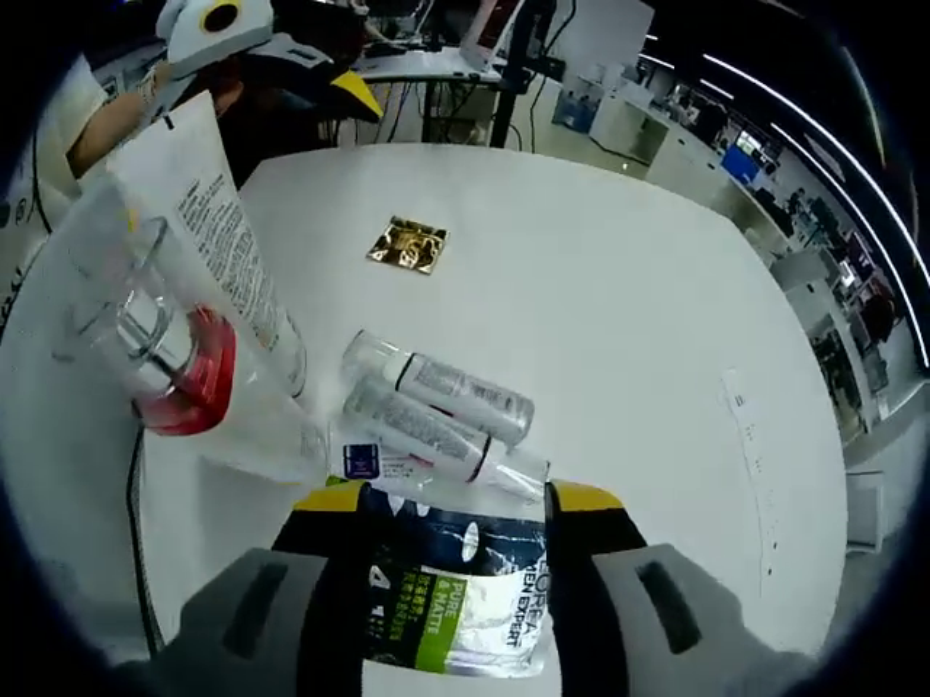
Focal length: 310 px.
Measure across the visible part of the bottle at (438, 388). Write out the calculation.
Real size ~ 12.5 cm
Edge pixels: (346, 350), (530, 426)
Apparent size = sqrt((530 - 346)**2 + (426 - 350)**2) = 199 px
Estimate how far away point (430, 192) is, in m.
0.335
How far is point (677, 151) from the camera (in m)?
1.604
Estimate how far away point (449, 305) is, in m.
0.248
